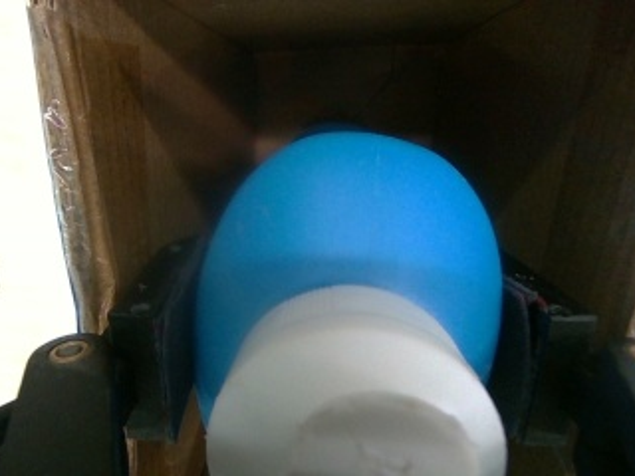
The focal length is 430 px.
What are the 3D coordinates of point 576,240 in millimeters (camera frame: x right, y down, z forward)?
(43, 0, 74)

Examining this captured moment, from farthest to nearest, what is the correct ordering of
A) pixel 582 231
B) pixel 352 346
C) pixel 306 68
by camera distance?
pixel 306 68
pixel 582 231
pixel 352 346

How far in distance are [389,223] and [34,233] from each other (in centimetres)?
26.8

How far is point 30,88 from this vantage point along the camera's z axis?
9.16 inches

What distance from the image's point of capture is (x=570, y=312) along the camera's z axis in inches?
2.74

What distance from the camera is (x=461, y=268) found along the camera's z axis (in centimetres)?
7.3

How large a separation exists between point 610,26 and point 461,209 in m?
0.04

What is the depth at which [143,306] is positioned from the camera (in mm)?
67

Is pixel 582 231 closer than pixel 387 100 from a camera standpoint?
Yes

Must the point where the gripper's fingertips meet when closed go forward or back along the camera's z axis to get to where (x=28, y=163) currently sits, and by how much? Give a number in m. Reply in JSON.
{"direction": "forward", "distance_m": 0.133}

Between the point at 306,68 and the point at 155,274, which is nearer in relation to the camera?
the point at 155,274

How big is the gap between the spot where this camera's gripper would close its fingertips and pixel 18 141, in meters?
0.23

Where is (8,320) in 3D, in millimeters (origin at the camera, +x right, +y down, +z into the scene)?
(-212, 57, 277)

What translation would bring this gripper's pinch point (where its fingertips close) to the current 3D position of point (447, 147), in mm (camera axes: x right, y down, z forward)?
(55, -46, 78)

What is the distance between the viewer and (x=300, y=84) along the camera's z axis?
0.711ft

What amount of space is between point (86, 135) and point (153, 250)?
0.03 metres

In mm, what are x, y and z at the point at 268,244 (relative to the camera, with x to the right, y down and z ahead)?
(-8, 1, 70)

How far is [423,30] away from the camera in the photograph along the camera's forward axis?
173 mm

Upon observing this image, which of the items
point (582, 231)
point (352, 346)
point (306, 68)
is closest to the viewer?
point (352, 346)

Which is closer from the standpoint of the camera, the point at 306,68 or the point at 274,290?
the point at 274,290

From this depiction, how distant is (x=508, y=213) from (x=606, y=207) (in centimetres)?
3.0

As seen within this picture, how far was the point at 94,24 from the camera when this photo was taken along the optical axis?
6.8cm

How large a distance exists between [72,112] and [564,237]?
8.4 centimetres

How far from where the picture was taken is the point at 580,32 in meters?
0.08

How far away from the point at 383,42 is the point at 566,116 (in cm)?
13.3

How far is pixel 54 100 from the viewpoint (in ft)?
0.19

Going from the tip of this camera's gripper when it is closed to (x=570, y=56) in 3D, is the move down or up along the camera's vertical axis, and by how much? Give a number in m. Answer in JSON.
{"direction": "up", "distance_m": 0.039}
